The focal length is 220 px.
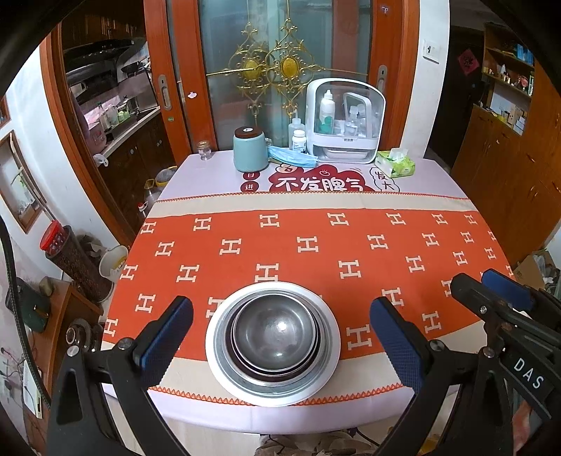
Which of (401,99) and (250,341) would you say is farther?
(401,99)

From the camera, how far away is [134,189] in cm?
135.9

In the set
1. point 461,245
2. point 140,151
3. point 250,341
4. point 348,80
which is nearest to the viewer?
point 250,341

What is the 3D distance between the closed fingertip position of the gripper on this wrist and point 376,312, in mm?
60

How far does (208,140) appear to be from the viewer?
2.470 ft

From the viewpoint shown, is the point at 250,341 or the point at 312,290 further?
the point at 312,290

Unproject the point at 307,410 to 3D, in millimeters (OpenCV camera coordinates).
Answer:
(46, 280, 264)

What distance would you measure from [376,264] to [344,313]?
143mm

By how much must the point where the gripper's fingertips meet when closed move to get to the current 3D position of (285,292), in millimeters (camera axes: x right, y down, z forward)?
(13, 67, 262)

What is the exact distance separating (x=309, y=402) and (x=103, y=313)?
1527 mm

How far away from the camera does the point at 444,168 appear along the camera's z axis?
2140 mm

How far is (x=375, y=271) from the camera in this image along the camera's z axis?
0.437 metres

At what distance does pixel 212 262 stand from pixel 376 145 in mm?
660

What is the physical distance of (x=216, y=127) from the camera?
77.3cm

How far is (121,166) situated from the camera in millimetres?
1174

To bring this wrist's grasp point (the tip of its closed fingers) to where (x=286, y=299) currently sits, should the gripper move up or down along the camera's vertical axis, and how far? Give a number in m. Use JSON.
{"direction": "down", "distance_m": 0.054}

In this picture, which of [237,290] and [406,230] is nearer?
[237,290]

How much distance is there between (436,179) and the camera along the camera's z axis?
69.2 cm

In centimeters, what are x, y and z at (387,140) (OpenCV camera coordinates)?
(46.1, -41.4, 77.1)

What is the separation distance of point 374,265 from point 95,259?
1.597 m

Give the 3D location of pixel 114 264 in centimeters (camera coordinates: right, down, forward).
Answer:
(-121.3, 19.7, 123.8)

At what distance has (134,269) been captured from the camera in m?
0.446

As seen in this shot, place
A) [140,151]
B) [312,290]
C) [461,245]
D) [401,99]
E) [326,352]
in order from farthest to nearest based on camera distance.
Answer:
[140,151] → [401,99] → [461,245] → [312,290] → [326,352]

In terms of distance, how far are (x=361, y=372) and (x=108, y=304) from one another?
1595 millimetres

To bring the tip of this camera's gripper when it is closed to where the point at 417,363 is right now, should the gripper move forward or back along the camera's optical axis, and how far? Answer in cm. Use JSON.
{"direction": "back", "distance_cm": 7.0}

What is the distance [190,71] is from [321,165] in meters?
0.608

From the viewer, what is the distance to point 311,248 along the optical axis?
483 mm
